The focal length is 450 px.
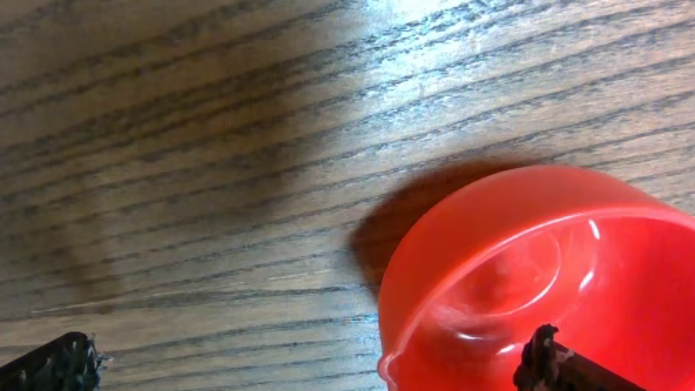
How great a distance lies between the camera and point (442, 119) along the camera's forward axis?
0.097 meters

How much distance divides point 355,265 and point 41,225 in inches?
2.80

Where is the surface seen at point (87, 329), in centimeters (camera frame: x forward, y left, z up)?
(10.4, 6.3, -3.3)

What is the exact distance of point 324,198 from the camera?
10.0 centimetres

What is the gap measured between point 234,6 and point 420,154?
0.048 metres

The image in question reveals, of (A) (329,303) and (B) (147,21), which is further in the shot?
(A) (329,303)

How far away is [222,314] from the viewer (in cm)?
10.7

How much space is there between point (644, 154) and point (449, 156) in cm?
4.5

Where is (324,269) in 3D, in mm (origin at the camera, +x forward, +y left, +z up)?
(105, 6, -17)

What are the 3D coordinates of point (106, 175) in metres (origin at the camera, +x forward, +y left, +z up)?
(0.092, 0.052, 0.004)

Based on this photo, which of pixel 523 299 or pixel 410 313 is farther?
pixel 523 299

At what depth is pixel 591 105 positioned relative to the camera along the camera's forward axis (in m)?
0.099

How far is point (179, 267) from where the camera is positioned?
10.1cm

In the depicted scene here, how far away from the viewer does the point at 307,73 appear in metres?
0.090

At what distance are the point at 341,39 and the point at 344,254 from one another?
4.7 cm

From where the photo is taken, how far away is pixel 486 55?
0.093m

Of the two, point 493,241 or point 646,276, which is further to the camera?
point 646,276

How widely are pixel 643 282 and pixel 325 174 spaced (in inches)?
2.87

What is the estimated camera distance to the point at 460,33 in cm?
9.1

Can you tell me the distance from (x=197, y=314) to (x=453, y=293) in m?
0.061

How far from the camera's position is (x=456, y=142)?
0.099 m
